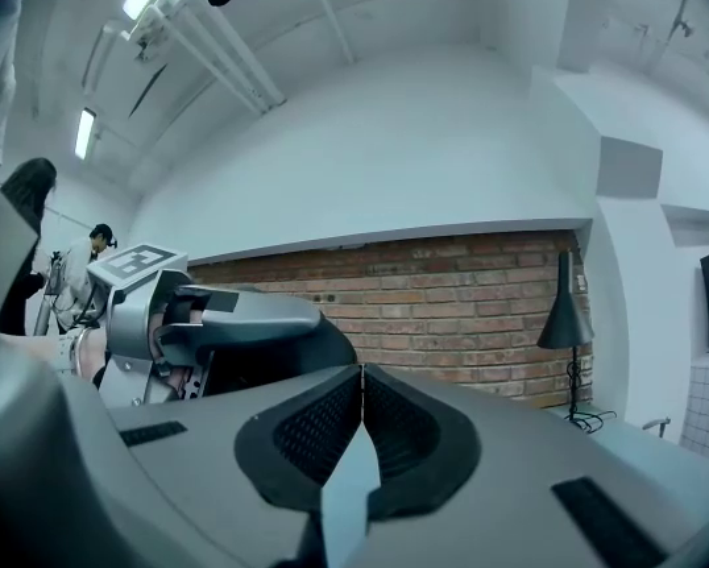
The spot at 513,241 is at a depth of 63.8 cm.
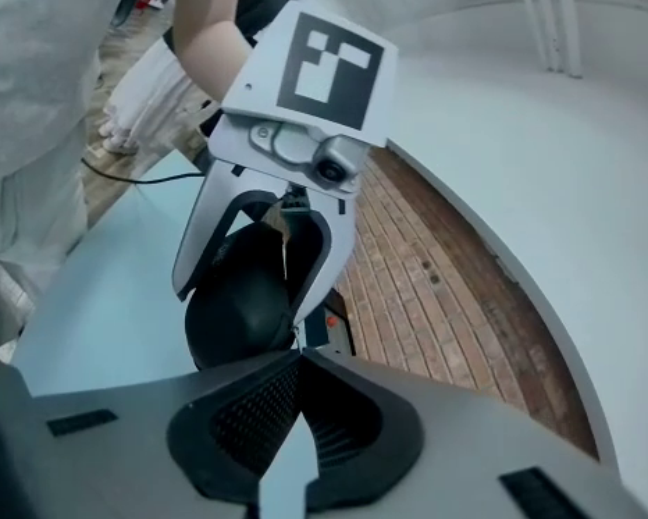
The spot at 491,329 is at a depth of 55.4 cm.
